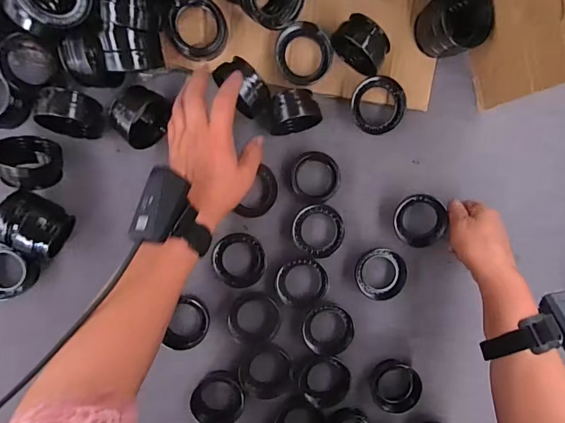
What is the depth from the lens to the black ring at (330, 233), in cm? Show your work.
Edges: (318, 204), (318, 259)
Physical span across the line of sight: about 7.3 cm
Span in pixels = 259 - 204 = 55 px
Focal length: about 410 px
Depth = focal length * physical span / span in pixels = 410 * 7.3 / 55 = 54.4 cm
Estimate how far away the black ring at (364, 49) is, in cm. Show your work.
Edges: (340, 24), (383, 63)
Physical span across the line of sight: about 6.9 cm
Span in pixels = sqrt((383 - 340)^2 + (63 - 24)^2) = 58 px
Depth = focal length * physical span / span in pixels = 410 * 6.9 / 58 = 48.8 cm
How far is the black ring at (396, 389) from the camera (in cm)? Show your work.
Edges: (396, 359), (396, 413)
Physical span across the line of sight: about 7.6 cm
Span in pixels = 413 - 359 = 54 px
Depth = focal length * physical span / span in pixels = 410 * 7.6 / 54 = 57.7 cm
